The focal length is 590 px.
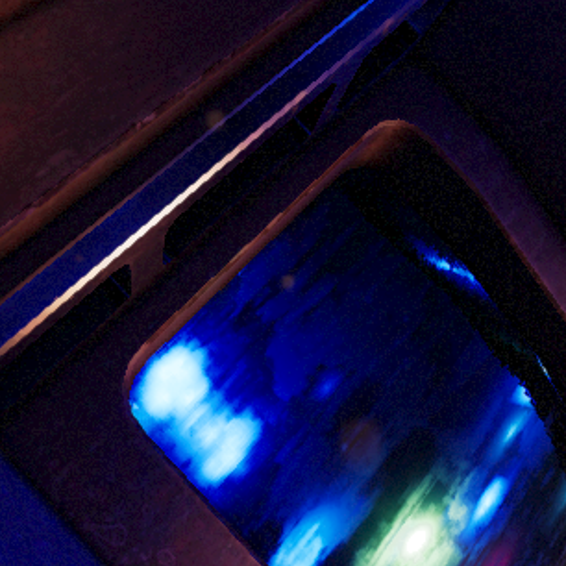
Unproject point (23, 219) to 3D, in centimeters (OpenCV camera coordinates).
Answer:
(-50, -13, 111)

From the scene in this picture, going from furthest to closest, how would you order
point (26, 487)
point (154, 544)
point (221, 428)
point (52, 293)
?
point (221, 428) → point (154, 544) → point (26, 487) → point (52, 293)

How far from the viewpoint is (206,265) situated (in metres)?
1.33

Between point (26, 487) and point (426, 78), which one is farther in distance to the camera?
point (426, 78)

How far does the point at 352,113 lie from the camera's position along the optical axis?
1.51 m

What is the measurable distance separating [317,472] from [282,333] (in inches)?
14.5

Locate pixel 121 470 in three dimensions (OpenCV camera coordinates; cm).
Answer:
(-33, 36, 121)

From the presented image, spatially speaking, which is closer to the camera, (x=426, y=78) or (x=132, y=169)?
(x=132, y=169)

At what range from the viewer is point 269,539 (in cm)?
157

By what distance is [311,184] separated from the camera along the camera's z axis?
144cm

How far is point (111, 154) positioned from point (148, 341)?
40cm

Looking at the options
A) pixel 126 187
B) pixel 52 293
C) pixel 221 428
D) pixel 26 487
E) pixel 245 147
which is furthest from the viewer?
pixel 221 428

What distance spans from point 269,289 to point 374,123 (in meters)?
0.53

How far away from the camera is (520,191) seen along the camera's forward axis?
167 centimetres

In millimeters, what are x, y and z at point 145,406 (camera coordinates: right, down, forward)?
(-348, 297, 1508)

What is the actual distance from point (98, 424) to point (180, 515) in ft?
0.80

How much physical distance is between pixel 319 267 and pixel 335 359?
0.86 feet

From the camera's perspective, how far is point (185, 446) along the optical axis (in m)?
1.53

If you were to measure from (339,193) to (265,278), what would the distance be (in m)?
0.36

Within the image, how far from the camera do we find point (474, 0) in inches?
56.0

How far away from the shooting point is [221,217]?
50.8 inches

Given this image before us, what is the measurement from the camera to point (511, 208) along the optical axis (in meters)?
1.65

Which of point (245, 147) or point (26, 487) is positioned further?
point (26, 487)
